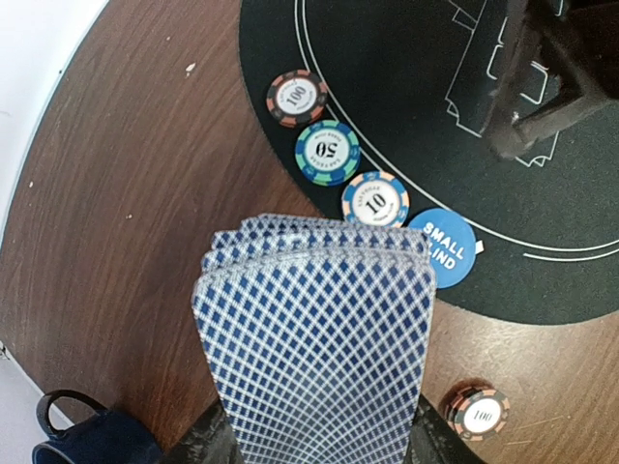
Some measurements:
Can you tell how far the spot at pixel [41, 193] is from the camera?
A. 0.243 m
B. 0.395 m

A. 0.243 m

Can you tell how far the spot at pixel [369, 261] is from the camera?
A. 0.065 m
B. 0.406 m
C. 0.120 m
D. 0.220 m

A. 0.065 m

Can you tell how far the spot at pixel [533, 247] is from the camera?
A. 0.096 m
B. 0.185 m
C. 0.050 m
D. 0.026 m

B. 0.185 m

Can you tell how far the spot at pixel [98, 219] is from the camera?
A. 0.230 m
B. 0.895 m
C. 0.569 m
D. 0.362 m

A. 0.230 m

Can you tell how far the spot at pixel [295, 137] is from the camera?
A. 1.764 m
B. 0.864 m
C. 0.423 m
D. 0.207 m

D. 0.207 m

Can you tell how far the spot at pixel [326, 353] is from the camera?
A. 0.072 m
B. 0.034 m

A. 0.072 m

